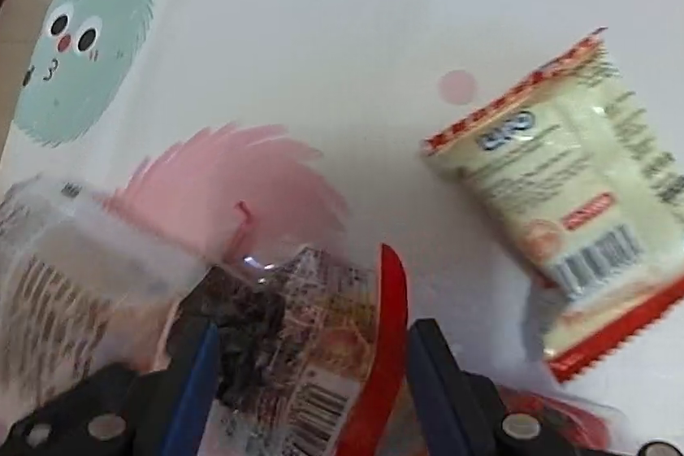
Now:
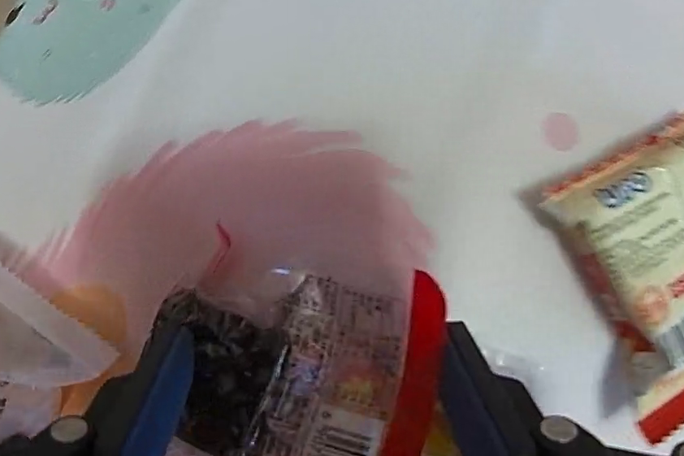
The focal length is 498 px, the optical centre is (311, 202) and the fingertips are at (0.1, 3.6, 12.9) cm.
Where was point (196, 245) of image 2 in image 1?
[177, 238]
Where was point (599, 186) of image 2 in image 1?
[482, 132]
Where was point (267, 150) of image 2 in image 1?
[216, 152]
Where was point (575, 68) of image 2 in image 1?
[470, 24]
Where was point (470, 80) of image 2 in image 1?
[370, 58]
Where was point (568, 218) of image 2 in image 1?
[449, 167]
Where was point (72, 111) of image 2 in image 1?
[77, 147]
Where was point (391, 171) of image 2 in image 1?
[308, 152]
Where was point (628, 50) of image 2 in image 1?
out of view
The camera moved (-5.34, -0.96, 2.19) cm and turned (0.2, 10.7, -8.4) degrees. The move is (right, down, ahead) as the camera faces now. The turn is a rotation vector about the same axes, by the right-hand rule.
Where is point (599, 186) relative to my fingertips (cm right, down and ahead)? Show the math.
In image 1: (482, 132)
Lens distortion: too large to triangulate
Depth by eye ≈ 11.8 cm
Right of the camera ≈ 7.8 cm
Down from the camera ≈ -0.4 cm
Offset = (right, down, depth) − fingertips = (7.8, -0.4, 11.8) − (0.1, 3.6, 12.9) = (7.7, -4.0, -1.1) cm
Between the fingers? no
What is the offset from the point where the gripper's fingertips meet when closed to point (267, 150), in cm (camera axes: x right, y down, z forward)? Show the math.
In image 1: (216, 152)
Lens distortion: small
With the camera's turn undone = (216, 152) rotated by (-0.2, -10.7, 8.4) degrees = (124, 130)
Parallax in x = 124 − 267 = -143 px
Pixels from centre = 124 − 311 = -187 px
Depth = (focal length × move right − pixels from centre × move ahead) / parallax = (498 × (-5.34) − (-187) × 2.19) / (-143) = (-2659.32 − (-409.53)) / (-143) = -2249.79 / (-143) = 15.7 cm
Right of the camera = (x − centre x) × depth / focal length = (267 − 311) × 15.7 / 498 = -1.4 cm
Down from the camera = (y − centre y) × depth / focal length = (150 − 202) × 15.7 / 498 = -1.6 cm
Offset = (right, down, depth) − fingertips = (-1.4, -1.6, 15.7) − (0.1, 3.6, 12.9) = (-1.5, -5.2, 2.8) cm
Between the fingers? no
